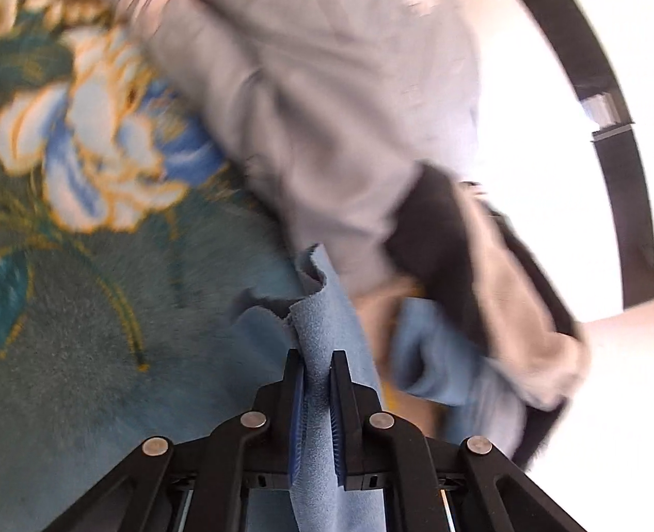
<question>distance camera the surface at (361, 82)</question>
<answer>19.8 cm</answer>
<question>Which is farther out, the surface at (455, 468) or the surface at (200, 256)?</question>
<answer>the surface at (200, 256)</answer>
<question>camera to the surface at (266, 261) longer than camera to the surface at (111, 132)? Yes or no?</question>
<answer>yes</answer>
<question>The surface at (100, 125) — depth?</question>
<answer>16.4 cm</answer>
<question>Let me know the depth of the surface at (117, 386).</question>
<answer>14.5 cm</answer>
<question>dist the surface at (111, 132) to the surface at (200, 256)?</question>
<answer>11.2 cm</answer>
